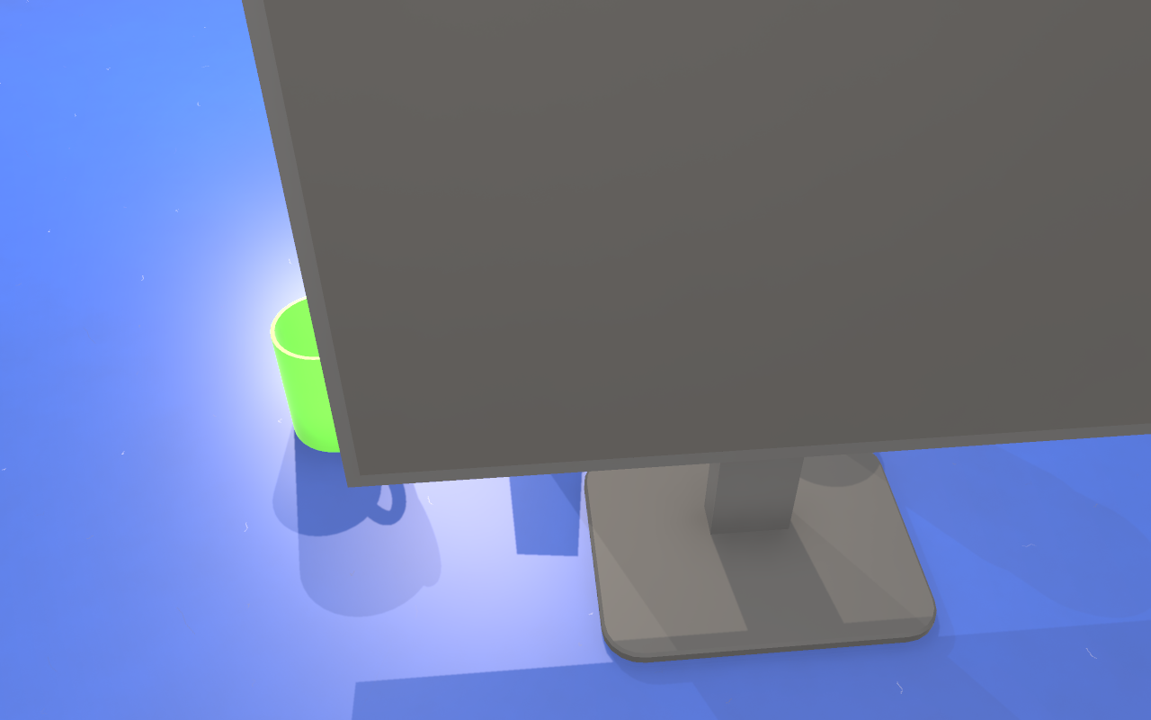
distance from camera to the monitor at pixel (718, 270)? Use centimeters. Answer: Along the camera's viewing axis, the monitor at pixel (718, 270) is 58 centimetres out.
Seen from the camera, which is farther off, the point at (826, 195) or the point at (51, 356)? Answer: Of the point at (826, 195) and the point at (51, 356), the one sitting further away is the point at (51, 356).
What depth does the camera see the point at (699, 349) at? Use centimeters. Answer: The depth of the point at (699, 349) is 62 centimetres.
